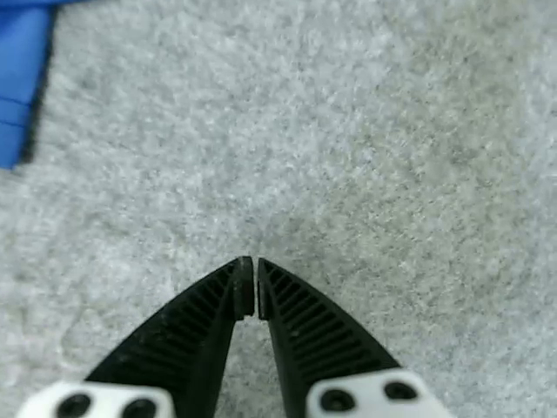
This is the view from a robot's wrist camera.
Under 10 inches from the camera, the grey table at 374,148?
Yep
Distance from the blue shirt at 18,78 to the spot at 191,79 in inches?
Roughly 1.8 inches
Please report the distance between the lens and the spot at 136,154. (in inches)
Roughly 4.7 inches
